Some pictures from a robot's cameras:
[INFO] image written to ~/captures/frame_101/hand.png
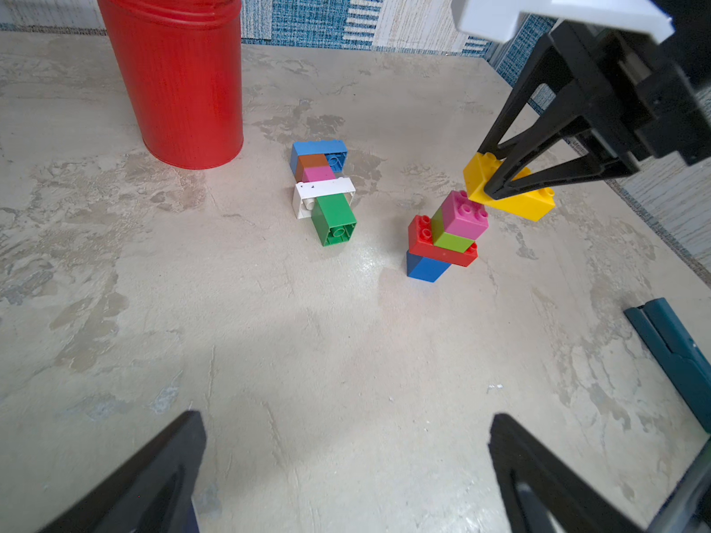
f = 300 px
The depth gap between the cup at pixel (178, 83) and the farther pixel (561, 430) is 44 millimetres.
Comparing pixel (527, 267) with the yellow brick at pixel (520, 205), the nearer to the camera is the yellow brick at pixel (520, 205).
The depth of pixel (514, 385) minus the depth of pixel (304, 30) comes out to -214 millimetres.
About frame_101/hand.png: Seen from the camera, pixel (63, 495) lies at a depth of 178 millimetres.
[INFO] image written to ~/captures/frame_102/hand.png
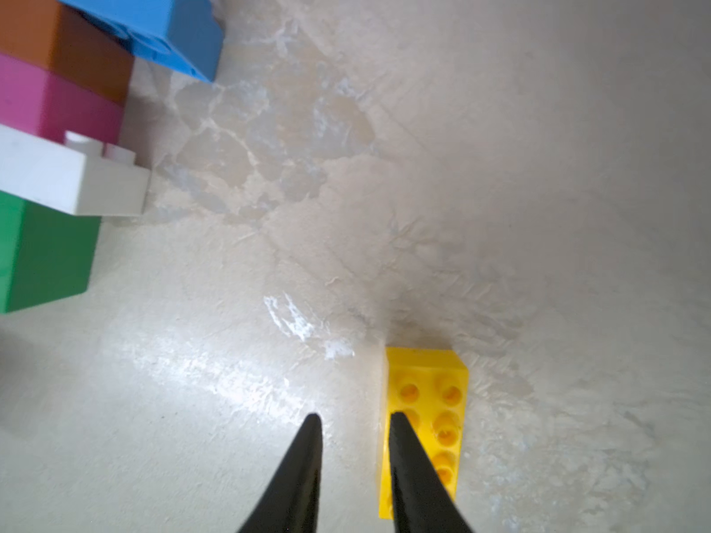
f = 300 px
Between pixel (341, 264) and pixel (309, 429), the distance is 65 millimetres.
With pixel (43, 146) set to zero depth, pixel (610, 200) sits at 33 millimetres.
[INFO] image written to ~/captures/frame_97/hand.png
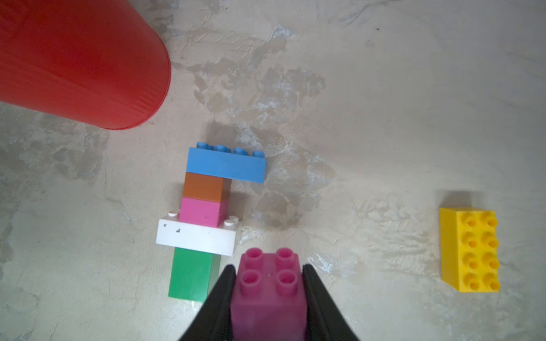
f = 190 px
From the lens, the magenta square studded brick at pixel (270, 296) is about 76 millimetres away.
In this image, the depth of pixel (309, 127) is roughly 192 millimetres.
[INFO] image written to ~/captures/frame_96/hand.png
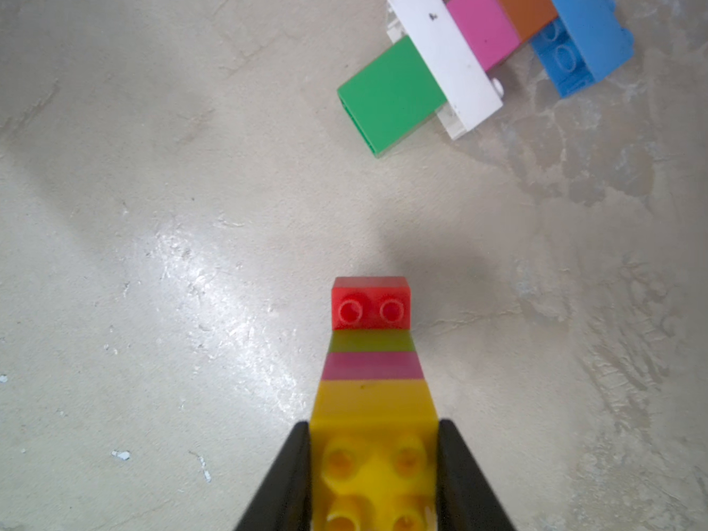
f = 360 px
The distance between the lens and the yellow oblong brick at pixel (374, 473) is 88 millimetres.
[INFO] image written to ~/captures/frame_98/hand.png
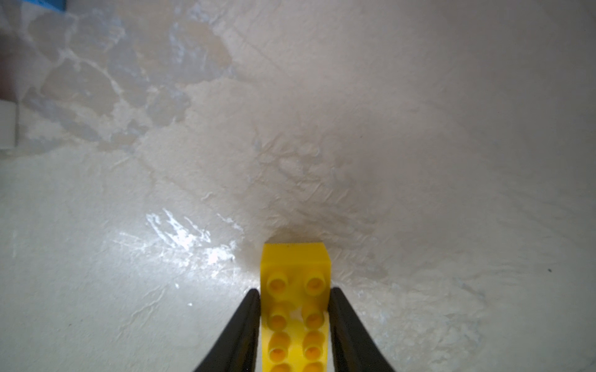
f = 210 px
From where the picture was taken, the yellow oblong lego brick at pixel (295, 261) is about 91 millimetres away.
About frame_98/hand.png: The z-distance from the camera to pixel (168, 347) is 118 millimetres.
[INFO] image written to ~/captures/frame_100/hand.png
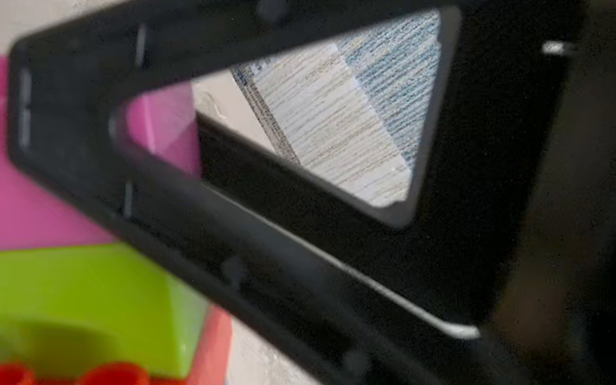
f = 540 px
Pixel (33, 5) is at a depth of 397 millimetres.
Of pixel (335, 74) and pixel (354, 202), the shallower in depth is pixel (354, 202).
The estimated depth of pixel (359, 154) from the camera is 670 millimetres.
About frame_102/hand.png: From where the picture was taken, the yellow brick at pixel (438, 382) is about 119 millimetres away.
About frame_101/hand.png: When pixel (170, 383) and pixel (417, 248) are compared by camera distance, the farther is pixel (417, 248).
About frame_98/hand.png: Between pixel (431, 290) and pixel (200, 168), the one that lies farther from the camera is pixel (431, 290).
